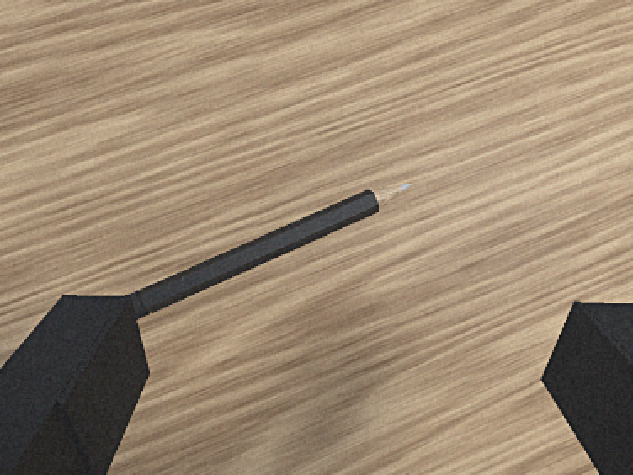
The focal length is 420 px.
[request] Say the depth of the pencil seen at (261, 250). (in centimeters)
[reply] 14.0 cm
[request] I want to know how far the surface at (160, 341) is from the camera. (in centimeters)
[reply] 14.1 cm
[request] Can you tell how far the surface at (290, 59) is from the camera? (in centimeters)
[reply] 15.6 cm
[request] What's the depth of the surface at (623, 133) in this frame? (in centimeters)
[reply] 16.8 cm
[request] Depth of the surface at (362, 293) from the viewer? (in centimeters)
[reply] 15.1 cm
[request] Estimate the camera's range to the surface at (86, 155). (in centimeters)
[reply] 14.4 cm
